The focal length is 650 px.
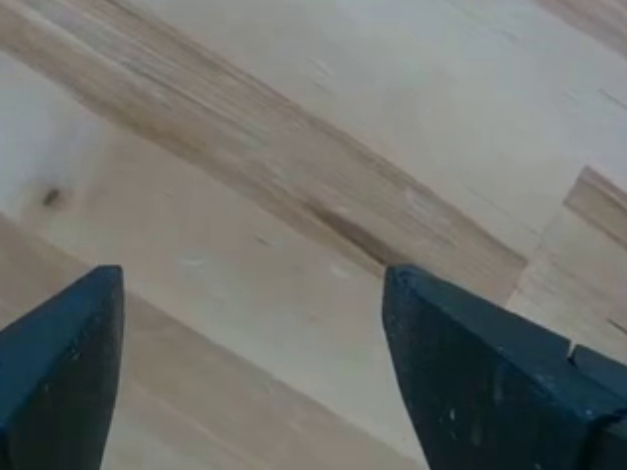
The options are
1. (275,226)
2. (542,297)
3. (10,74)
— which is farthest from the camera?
(542,297)

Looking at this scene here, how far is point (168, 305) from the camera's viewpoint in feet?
0.500

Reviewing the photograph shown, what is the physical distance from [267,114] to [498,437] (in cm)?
9.7

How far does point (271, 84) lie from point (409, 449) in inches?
3.84

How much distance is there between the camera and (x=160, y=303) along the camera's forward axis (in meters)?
0.152

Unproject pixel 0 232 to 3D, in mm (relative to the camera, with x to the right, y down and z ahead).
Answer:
(-71, 0, 140)

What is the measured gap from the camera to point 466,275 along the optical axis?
17.3 centimetres

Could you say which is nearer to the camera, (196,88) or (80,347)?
(80,347)

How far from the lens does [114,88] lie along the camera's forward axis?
0.144 meters

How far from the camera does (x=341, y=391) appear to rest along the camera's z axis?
0.546 ft

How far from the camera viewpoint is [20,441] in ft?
0.198

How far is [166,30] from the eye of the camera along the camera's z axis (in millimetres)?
146

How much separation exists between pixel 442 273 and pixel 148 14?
96mm

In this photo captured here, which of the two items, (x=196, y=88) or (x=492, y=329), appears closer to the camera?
(x=492, y=329)

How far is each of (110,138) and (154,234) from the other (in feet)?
0.081

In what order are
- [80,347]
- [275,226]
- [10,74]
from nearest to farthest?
[80,347]
[10,74]
[275,226]

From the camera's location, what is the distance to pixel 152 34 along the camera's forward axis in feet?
0.477

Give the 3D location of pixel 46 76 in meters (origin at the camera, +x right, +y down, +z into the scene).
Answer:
(-0.061, -0.036, 0.139)

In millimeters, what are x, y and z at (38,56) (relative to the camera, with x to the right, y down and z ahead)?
(-63, -41, 138)

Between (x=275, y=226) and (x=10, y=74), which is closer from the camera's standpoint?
(x=10, y=74)

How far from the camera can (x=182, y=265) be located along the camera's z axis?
152 millimetres

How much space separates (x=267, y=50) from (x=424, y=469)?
112mm

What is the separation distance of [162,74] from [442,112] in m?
0.070
